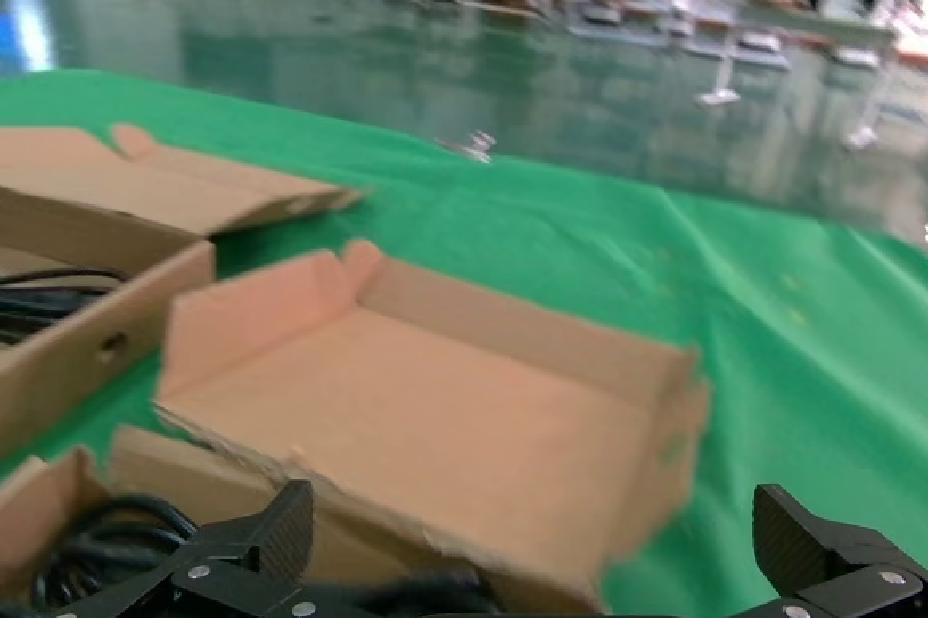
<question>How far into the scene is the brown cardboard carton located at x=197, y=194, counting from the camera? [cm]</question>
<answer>52.6</answer>
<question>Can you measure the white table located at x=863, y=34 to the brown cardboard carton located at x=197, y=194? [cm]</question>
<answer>305.3</answer>
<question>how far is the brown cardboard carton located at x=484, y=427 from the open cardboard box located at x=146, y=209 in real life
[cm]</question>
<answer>29.7</answer>
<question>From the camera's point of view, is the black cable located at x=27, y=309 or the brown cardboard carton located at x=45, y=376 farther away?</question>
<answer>black cable</answer>
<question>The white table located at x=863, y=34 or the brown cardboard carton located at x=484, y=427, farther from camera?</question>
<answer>white table</answer>
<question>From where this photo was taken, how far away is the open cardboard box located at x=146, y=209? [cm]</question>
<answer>44.6</answer>
